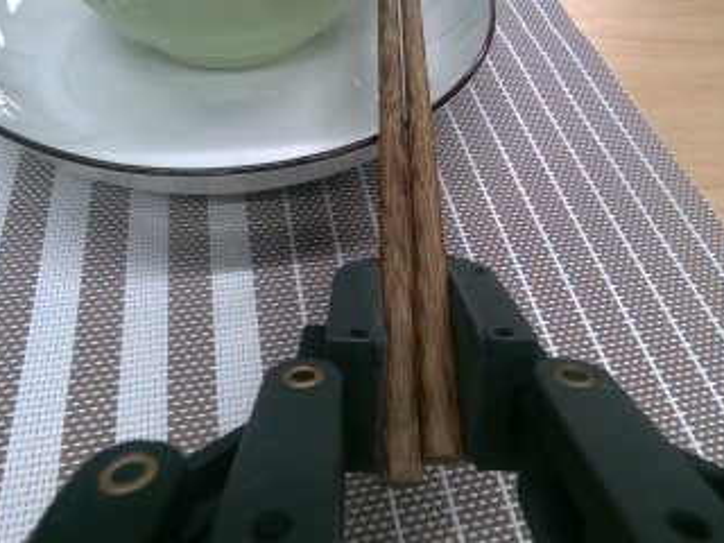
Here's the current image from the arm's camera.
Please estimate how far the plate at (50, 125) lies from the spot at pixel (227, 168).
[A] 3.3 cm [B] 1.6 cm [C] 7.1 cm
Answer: C
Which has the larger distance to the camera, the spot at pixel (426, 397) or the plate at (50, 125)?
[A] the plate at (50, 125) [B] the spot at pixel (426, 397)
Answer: A
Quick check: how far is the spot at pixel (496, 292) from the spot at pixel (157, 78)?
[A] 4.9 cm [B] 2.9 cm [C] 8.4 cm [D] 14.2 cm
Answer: D
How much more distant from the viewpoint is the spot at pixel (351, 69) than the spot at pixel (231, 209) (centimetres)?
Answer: 2.9 cm
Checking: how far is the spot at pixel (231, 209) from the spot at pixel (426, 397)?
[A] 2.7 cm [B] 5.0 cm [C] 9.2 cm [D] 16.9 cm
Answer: C
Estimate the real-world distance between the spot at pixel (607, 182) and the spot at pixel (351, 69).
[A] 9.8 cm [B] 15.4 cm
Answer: A
